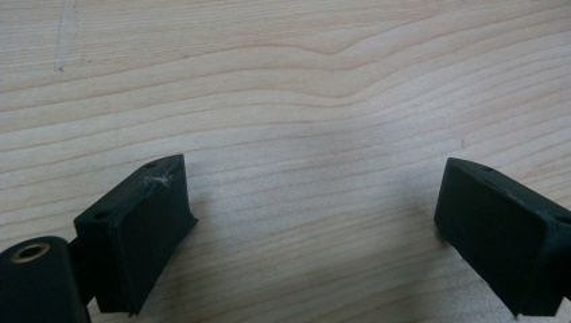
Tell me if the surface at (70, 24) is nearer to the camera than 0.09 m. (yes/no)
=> No.
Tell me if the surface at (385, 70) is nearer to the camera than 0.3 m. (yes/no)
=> Yes.
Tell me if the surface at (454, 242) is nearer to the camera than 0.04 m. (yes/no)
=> No.
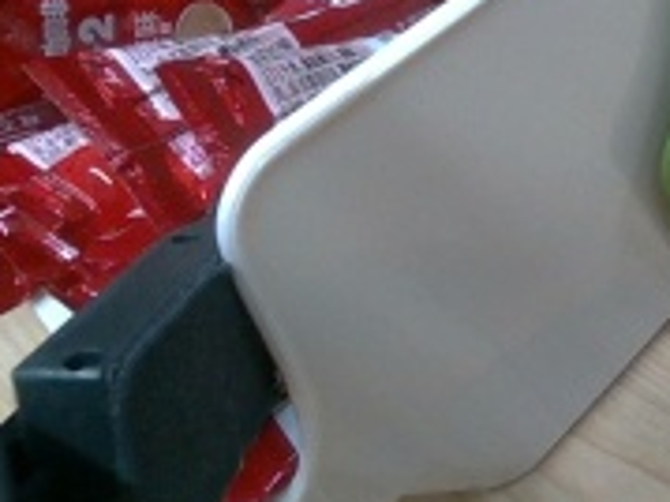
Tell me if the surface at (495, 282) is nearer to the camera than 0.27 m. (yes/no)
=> Yes.
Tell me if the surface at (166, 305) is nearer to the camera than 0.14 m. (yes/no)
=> Yes.
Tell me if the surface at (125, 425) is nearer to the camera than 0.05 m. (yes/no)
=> No.
